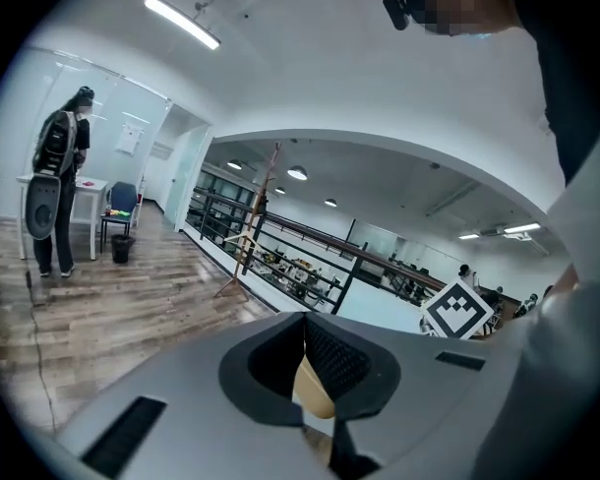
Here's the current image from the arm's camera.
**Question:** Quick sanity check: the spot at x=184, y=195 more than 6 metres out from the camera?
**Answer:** no

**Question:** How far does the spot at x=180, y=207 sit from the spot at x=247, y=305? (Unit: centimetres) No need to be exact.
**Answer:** 253 centimetres

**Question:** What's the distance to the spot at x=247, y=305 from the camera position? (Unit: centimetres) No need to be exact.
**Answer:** 147 centimetres

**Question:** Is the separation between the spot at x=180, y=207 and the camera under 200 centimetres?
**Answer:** no

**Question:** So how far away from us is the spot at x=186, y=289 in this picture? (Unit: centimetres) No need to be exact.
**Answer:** 128 centimetres

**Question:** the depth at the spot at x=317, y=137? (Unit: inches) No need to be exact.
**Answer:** 65 inches

